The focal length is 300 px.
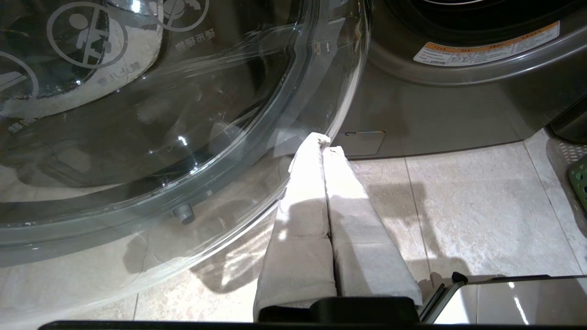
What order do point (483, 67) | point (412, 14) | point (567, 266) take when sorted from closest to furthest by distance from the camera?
point (412, 14) → point (483, 67) → point (567, 266)

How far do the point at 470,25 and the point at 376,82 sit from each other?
17.4cm

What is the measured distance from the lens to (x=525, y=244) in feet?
2.27

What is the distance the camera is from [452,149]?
2.571 feet

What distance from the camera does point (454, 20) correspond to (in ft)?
1.63

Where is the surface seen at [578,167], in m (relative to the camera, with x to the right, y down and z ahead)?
(0.699, 0.003, 0.715)

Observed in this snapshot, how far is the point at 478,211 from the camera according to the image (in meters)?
0.73

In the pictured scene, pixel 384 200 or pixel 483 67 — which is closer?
pixel 483 67

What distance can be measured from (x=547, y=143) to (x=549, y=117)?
0.491 feet

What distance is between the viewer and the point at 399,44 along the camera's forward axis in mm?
498

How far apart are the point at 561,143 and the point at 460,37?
570 millimetres

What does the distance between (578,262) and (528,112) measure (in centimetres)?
36.1

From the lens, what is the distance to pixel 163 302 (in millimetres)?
664

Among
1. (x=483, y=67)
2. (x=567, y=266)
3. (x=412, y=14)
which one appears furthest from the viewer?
(x=567, y=266)

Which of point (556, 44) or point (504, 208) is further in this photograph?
point (504, 208)

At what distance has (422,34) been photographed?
486 millimetres

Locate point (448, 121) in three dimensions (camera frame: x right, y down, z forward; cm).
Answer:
(34.7, -10.2, 66.0)

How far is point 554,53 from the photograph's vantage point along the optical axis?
517mm

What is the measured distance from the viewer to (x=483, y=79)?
0.55 metres

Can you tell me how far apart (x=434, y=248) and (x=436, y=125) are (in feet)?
0.95

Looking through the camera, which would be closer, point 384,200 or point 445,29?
point 445,29

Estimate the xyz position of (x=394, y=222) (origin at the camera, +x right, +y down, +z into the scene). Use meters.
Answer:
(0.249, 0.138, 0.728)

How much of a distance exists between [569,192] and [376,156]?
493mm
